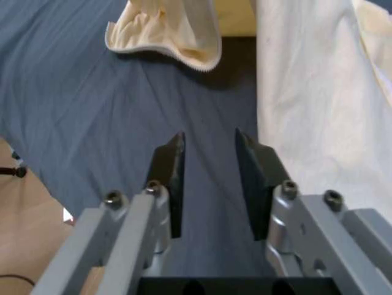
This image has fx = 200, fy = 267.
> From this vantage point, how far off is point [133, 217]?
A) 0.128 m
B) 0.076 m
B)
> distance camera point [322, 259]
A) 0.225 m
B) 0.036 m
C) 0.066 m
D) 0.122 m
C)
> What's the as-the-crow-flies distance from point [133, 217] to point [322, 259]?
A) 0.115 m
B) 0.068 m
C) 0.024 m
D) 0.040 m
B)
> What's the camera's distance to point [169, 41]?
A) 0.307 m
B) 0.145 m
A)
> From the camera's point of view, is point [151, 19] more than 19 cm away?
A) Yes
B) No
A)
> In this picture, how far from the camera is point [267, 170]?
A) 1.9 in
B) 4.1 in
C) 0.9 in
B)
